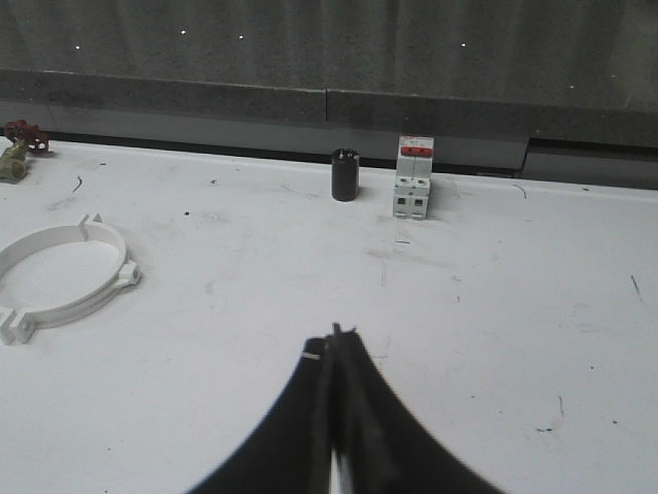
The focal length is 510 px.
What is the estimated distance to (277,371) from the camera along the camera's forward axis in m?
0.395

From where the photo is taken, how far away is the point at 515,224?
53.0 cm

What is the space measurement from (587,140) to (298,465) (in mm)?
564

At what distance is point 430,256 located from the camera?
0.495 metres

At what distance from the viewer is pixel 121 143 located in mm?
666

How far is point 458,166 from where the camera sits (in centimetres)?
60.9

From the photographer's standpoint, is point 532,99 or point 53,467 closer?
point 53,467

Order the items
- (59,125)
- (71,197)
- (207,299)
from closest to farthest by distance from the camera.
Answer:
(207,299), (71,197), (59,125)

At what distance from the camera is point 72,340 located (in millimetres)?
420

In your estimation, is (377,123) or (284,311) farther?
(377,123)

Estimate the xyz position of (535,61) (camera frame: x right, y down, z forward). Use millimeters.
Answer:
(247, -222, 609)

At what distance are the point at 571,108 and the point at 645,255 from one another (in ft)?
0.527

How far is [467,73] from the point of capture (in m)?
0.584

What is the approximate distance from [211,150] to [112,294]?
257 millimetres

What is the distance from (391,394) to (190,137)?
1.994ft

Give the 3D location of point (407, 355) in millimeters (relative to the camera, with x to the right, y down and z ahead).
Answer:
(63, 86, 406)

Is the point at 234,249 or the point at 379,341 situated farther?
the point at 234,249

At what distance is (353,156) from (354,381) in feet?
1.522

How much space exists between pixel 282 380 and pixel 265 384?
0.042ft

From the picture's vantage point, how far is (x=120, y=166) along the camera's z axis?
2.036ft

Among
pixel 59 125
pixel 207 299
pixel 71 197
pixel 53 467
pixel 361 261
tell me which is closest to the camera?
pixel 53 467

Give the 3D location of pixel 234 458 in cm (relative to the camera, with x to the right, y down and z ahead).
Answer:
(-1.3, 2.9, 7.0)

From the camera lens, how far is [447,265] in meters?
0.484
